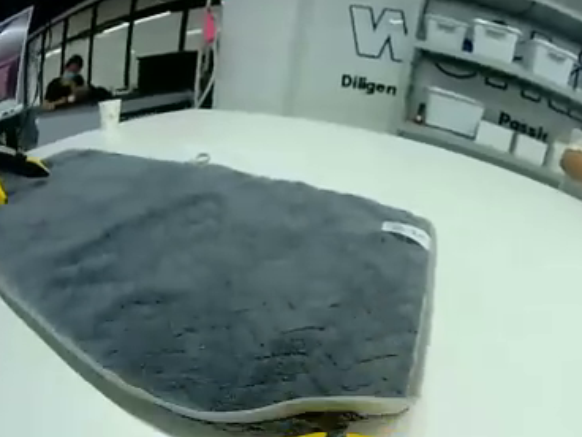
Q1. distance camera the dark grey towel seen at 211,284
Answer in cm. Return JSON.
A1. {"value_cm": 22.2}

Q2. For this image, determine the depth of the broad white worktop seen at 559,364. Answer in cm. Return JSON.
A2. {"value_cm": 16.4}

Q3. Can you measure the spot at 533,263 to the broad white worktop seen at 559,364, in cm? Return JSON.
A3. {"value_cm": 17.7}

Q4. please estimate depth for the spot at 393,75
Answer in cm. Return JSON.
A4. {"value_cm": 242.8}

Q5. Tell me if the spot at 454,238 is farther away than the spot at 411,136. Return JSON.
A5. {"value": false}

